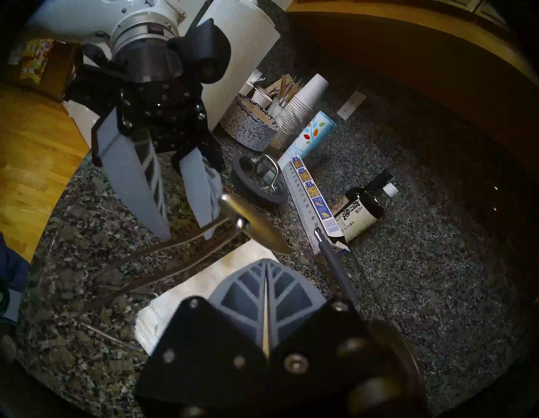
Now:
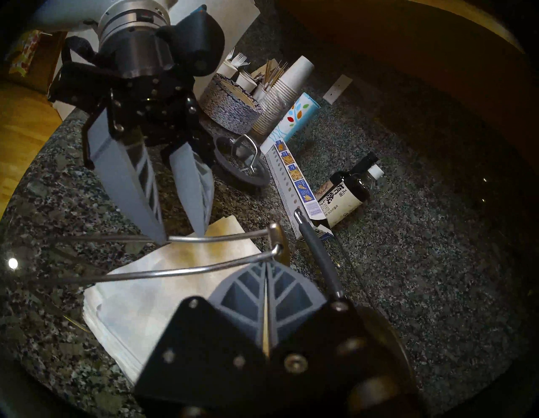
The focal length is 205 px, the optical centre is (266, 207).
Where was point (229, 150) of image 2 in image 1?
[250, 169]
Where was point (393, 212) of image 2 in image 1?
[407, 228]
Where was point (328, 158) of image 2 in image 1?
[342, 173]
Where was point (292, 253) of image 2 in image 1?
[311, 268]
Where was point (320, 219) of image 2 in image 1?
[338, 236]
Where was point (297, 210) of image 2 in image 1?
[317, 228]
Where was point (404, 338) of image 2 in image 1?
[416, 349]
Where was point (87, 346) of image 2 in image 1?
[136, 362]
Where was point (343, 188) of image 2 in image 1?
[359, 205]
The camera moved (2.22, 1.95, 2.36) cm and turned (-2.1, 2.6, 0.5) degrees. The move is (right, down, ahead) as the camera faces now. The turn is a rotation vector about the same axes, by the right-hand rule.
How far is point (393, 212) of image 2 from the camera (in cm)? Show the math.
Match in image 1: (407, 228)
Lens distortion: too large to triangulate
Depth by eye: about 46.4 cm
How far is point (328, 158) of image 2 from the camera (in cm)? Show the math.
Match in image 1: (342, 173)
Lens distortion: small
With the camera's turn undone = (342, 173) rotated by (2.1, -2.6, -0.5) degrees = (332, 165)
Parallax in y = 165 - 158 = 7 px, too small to triangulate
Depth by eye: about 66.0 cm
